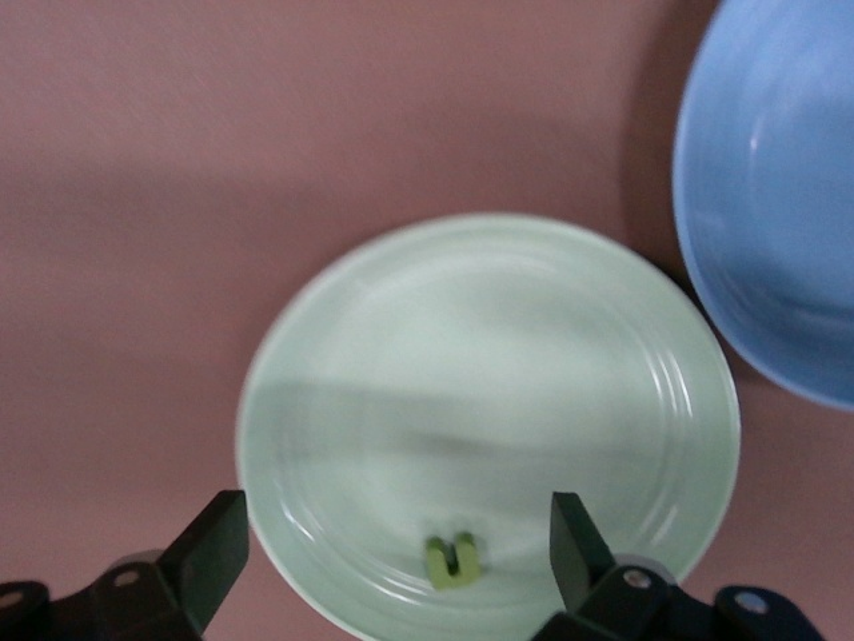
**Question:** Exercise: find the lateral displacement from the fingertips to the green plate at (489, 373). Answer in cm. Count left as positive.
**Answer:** -3.4

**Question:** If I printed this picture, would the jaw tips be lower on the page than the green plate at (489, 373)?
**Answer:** yes

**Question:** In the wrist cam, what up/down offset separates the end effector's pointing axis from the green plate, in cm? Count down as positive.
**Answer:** -3.8

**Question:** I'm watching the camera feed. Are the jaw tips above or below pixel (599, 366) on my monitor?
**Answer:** below

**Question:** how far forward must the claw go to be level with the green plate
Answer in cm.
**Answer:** 5.7

